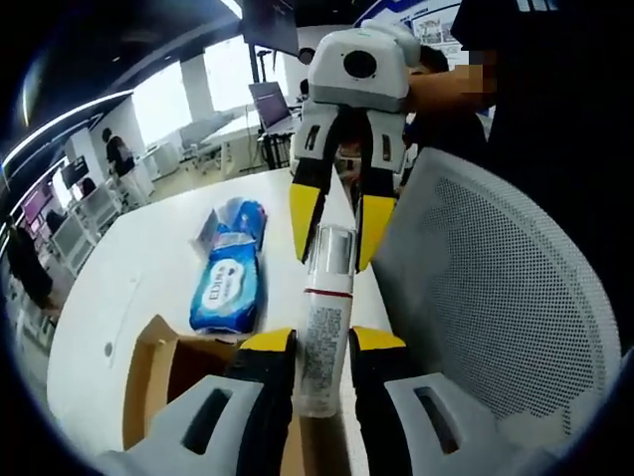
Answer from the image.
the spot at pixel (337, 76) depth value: 11 centimetres.
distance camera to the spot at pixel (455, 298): 20 centimetres.
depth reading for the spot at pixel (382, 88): 12 centimetres.
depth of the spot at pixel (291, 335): 10 centimetres.
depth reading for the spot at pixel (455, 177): 21 centimetres.
